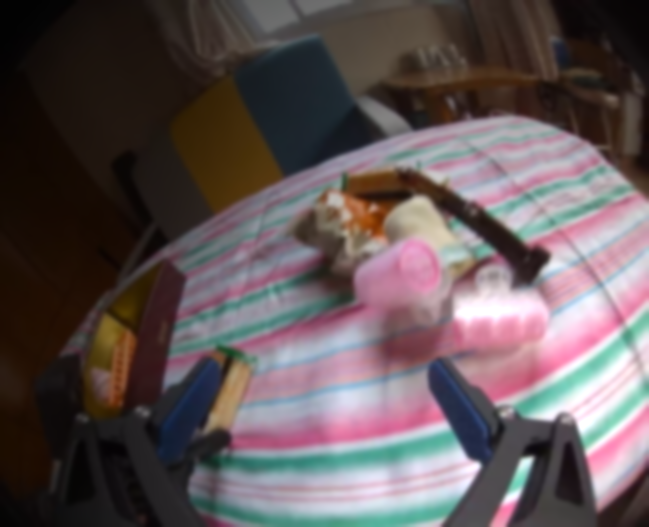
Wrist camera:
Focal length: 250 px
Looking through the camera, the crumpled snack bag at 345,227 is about 214 mm away.
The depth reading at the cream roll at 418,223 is 175 mm.
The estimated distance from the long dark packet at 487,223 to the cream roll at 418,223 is 58 mm.
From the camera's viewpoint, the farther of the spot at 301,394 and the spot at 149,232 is the spot at 149,232.
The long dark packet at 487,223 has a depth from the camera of 159 mm.
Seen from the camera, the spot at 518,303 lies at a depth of 119 mm.
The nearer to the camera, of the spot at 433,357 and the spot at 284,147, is the spot at 433,357.
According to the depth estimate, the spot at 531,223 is 173 mm from the camera.
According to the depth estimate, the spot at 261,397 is 190 mm from the camera.
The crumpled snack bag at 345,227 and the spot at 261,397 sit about 162 mm from each other.
